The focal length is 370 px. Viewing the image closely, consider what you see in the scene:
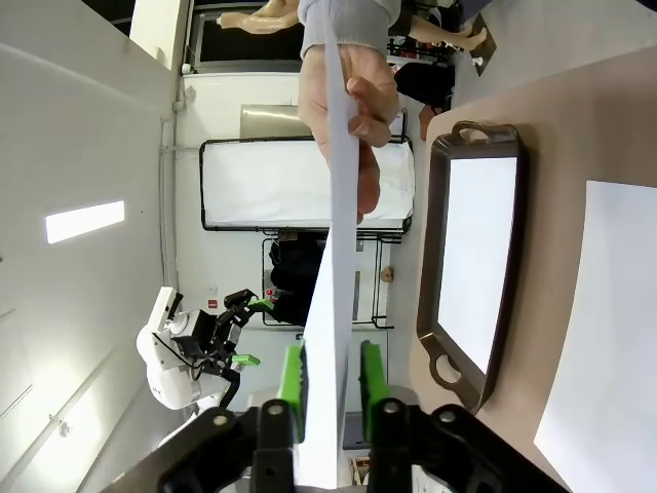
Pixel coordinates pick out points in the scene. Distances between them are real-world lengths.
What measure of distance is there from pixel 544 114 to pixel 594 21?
1322mm

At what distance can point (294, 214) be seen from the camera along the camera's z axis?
3908 millimetres

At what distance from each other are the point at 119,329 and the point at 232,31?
11.350 feet

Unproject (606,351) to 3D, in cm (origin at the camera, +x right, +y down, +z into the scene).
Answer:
(24.4, 8.5, 25.8)

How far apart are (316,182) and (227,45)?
1996mm

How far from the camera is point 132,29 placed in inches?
123.70

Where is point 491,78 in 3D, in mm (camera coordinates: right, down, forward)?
(976, -1087, 1949)

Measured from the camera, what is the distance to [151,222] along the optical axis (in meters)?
3.586

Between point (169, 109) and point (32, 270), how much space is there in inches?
105.35

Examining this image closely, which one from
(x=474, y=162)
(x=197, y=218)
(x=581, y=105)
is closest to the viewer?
(x=581, y=105)

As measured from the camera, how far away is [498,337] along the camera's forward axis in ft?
1.397

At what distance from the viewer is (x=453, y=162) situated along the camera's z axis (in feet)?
1.954

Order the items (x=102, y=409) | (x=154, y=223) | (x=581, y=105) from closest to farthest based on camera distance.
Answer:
1. (x=581, y=105)
2. (x=102, y=409)
3. (x=154, y=223)

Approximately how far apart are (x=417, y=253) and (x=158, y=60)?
3.330 metres

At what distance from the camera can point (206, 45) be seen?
371.3 cm

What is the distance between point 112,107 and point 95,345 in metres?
1.936

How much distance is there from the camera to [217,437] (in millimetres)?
90

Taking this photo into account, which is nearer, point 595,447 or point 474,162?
point 595,447

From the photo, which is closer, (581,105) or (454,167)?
(581,105)

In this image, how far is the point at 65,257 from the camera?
2.067m

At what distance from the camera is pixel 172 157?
12.788 ft

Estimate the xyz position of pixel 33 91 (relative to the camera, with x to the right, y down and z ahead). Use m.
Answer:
(-1.770, -0.971, 1.511)
